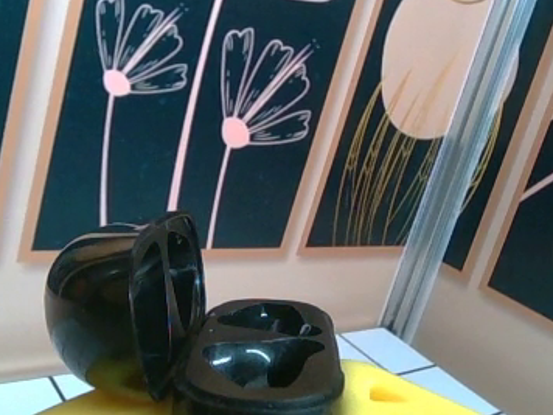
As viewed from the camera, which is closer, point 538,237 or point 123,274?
point 123,274

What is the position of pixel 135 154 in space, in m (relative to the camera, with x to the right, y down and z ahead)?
(-0.134, -0.050, 0.579)

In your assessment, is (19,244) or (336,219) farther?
(336,219)

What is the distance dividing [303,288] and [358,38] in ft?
1.067

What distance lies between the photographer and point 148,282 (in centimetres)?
8.4

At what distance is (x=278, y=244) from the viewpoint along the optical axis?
29.62 inches

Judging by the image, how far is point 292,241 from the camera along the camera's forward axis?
76.8cm

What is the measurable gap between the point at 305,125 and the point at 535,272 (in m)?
0.374

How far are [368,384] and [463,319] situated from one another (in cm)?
86.0

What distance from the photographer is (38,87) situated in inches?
19.53

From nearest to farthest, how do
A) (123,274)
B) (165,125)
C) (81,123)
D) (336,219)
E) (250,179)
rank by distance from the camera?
(123,274) < (81,123) < (165,125) < (250,179) < (336,219)

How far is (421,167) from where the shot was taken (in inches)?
34.59

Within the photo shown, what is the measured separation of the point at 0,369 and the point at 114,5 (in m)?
0.347

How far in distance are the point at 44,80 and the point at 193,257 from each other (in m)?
0.446

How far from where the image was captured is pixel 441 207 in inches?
35.50

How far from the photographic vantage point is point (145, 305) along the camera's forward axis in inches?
3.20

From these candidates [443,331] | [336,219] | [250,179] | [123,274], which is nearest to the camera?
[123,274]

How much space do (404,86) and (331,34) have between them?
6.09 inches

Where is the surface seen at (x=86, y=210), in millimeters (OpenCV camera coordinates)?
(-178, 3, 569)

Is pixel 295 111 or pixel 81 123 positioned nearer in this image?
pixel 81 123

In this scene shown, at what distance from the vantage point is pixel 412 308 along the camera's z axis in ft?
3.091

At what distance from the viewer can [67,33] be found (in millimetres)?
494

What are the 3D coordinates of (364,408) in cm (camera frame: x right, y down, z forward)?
(1.1, 2.5, 8.0)
